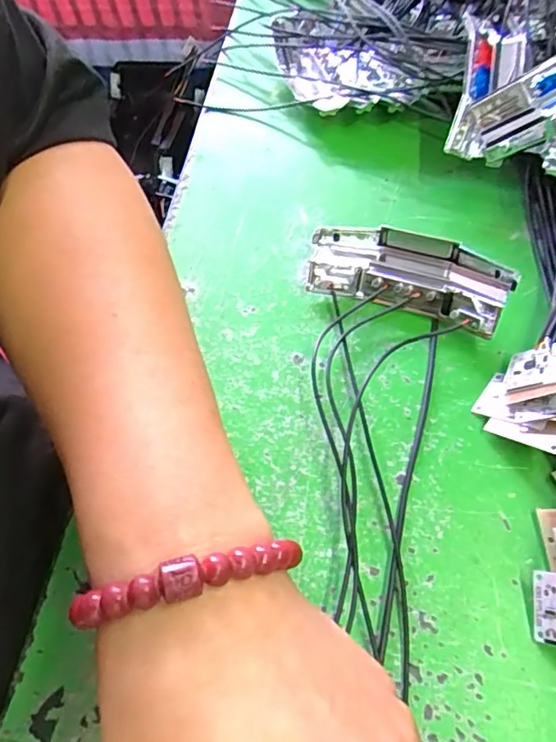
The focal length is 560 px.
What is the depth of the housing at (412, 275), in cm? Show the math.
Edge pixels: (312, 236), (514, 291)
Physical size: about 10.5 cm
Apparent size = sqrt((514 - 312)^2 + (291 - 236)^2) = 209 px
Depth = focal length * physical size / apparent size = 560 * 10.5 / 209 = 28.1 cm
